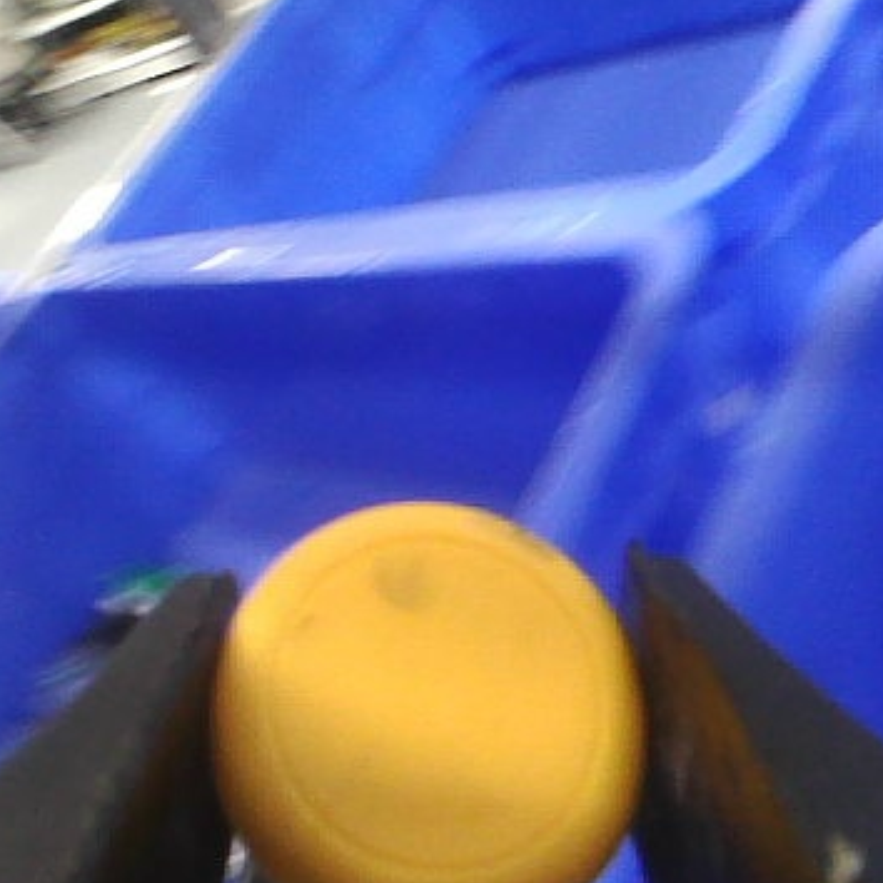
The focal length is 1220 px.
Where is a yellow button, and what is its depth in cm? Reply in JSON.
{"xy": [427, 697], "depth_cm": 9.9}
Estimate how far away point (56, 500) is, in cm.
64.2
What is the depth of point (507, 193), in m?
0.732
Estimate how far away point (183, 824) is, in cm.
9.2
